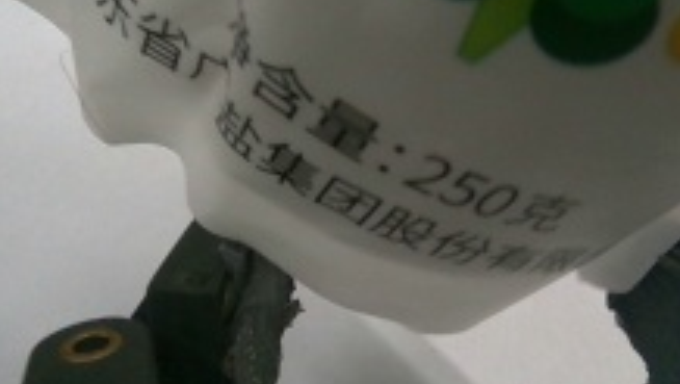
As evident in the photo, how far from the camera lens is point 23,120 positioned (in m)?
0.17

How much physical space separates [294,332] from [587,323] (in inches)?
2.52

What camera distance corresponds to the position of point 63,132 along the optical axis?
165mm

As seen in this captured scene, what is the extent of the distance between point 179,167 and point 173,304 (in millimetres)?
94

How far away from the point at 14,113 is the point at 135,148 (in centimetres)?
3.0

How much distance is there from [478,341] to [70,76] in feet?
0.40

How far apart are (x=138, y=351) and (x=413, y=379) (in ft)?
0.26

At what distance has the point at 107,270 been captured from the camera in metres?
0.14

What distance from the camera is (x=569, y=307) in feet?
0.49

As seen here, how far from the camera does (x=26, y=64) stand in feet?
0.59

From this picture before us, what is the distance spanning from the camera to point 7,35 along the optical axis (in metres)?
0.18

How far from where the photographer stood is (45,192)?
15.3 cm

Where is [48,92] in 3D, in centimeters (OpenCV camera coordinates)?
(-7.2, -2.5, 17.3)

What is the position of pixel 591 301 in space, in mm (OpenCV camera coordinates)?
(57, 25, 150)

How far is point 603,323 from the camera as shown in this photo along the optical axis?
146 mm

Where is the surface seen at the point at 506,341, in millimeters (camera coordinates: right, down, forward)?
(35, 31, 141)

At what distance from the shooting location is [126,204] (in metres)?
0.15
